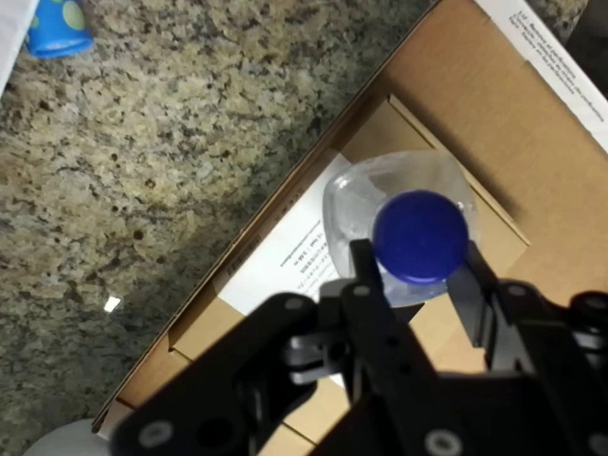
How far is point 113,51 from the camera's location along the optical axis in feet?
1.006

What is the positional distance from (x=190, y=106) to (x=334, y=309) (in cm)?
23.7

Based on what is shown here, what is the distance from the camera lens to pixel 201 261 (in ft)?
1.136

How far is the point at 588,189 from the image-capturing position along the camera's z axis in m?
0.379

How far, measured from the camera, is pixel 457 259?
0.496ft

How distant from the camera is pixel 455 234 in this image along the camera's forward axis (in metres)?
0.151

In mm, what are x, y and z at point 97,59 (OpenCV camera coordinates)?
(-132, -108, 307)

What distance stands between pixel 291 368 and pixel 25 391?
0.312 metres

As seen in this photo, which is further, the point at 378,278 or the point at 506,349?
the point at 378,278

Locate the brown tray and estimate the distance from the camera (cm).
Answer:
[546, 164], 36.8 cm

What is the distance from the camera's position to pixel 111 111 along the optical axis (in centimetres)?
31.5

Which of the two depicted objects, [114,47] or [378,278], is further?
[114,47]

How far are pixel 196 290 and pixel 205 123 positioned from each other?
0.121 meters

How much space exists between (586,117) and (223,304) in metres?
0.312

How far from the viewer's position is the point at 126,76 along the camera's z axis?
1.022ft

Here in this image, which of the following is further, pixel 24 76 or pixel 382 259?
pixel 24 76

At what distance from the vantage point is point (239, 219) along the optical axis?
0.344m

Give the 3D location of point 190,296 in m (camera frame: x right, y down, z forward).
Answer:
(-0.082, 0.050, 0.344)
